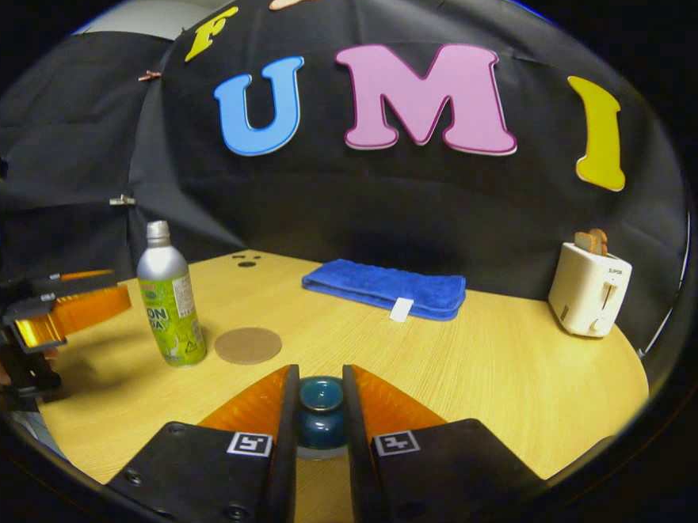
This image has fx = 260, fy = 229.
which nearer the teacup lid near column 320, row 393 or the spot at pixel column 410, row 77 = teacup lid near column 320, row 393
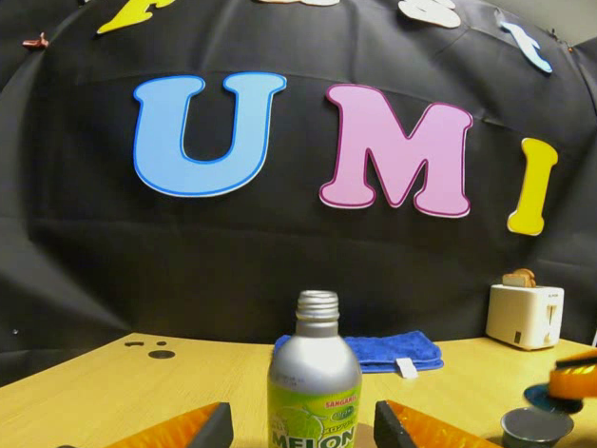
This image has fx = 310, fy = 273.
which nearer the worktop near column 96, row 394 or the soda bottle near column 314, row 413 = soda bottle
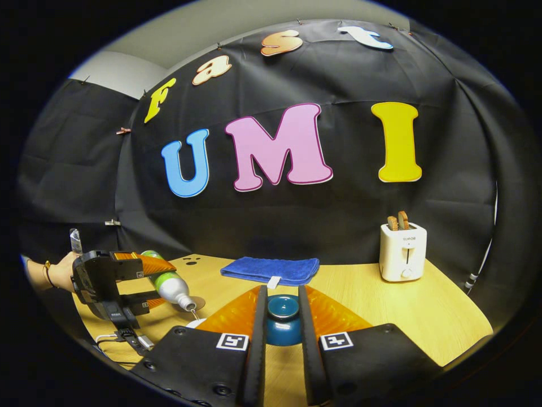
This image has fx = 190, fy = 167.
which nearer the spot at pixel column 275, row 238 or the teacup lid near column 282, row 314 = teacup lid near column 282, row 314
